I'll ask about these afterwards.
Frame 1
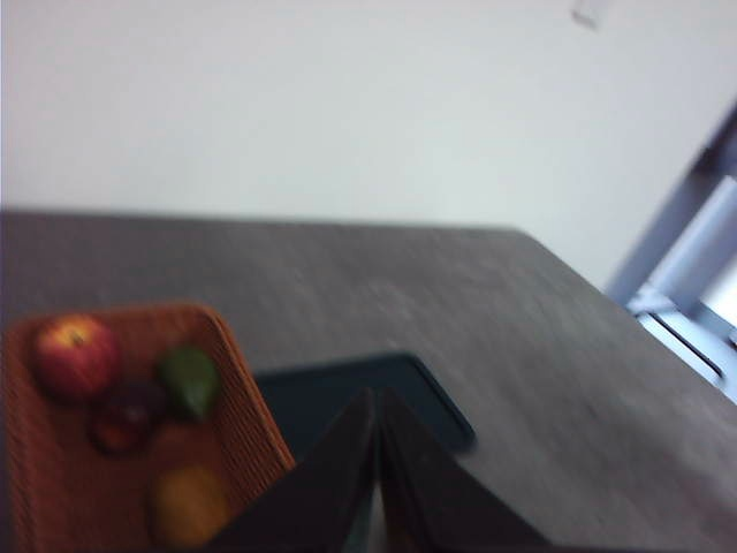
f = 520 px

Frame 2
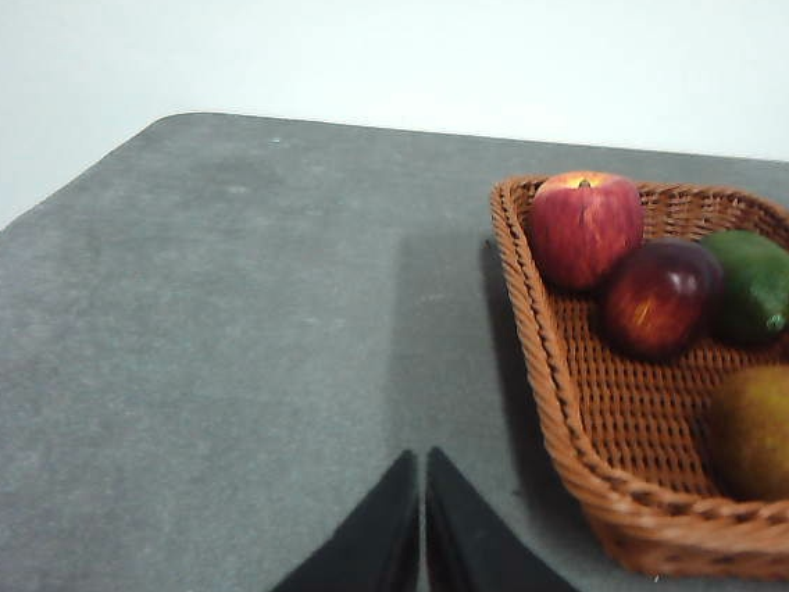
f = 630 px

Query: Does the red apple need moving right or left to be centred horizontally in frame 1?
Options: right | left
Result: right
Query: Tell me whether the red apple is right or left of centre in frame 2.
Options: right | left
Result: right
